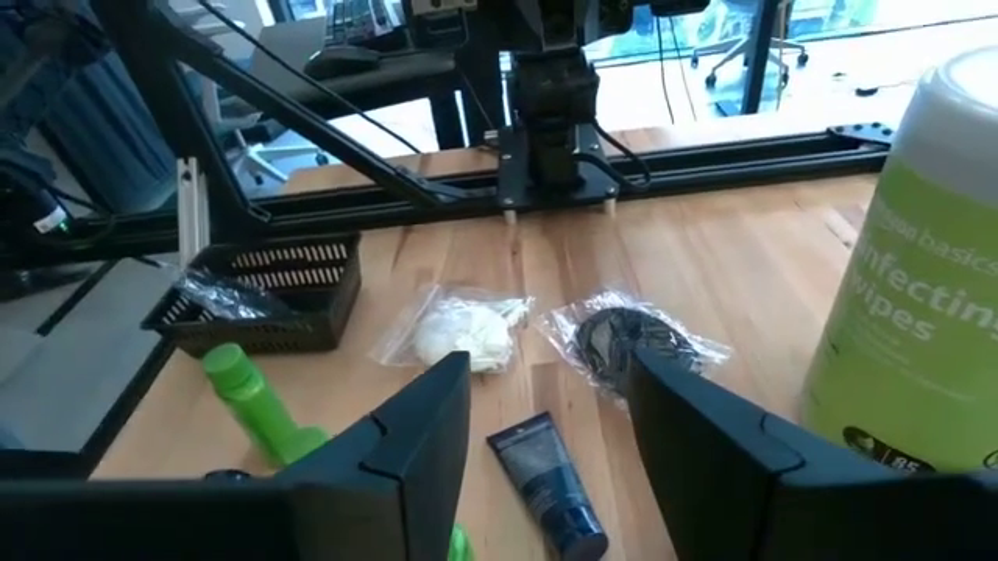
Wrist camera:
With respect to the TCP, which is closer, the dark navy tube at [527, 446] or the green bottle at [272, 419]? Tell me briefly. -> The dark navy tube.
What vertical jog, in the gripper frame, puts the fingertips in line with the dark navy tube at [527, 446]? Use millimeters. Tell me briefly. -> Go 153 millimetres down.
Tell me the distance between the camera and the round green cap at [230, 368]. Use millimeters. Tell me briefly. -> That's 284 millimetres.
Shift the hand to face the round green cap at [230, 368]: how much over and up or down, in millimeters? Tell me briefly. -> Just 169 millimetres left and 91 millimetres down.
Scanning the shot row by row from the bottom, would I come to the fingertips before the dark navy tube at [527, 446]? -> No.
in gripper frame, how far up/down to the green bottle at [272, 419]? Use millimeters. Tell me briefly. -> Move the gripper 133 millimetres down.
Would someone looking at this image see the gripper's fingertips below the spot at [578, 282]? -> Yes.
